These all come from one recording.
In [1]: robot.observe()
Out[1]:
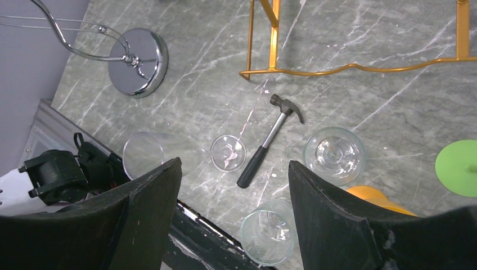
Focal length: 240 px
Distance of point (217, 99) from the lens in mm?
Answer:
454
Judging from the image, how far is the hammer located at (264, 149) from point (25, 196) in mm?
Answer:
385
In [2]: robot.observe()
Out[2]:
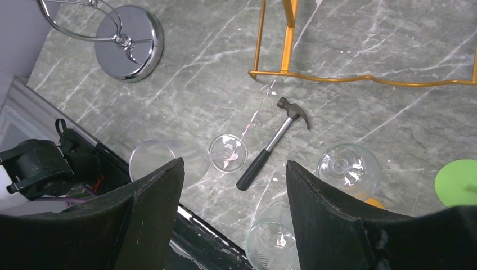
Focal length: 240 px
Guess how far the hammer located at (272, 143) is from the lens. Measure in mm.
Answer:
394
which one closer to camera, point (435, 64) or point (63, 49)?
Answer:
point (435, 64)
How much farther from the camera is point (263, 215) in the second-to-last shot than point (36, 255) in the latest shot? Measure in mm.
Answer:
360
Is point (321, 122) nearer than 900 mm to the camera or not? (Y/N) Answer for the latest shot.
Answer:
Y
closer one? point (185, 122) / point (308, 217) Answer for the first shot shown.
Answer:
point (308, 217)
